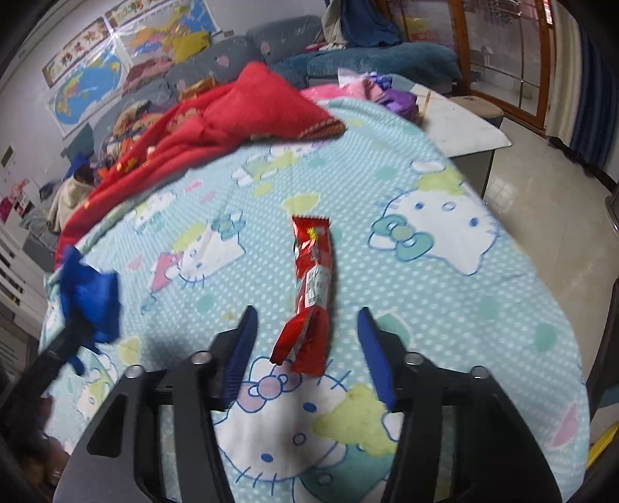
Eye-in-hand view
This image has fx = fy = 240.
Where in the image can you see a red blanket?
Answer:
<217, 116>
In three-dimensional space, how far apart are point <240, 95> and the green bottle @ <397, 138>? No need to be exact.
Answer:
Green bottle not found
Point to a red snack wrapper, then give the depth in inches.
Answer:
<313, 283>, 5 inches
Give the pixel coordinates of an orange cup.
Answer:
Not visible
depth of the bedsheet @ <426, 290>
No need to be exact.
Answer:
5 inches
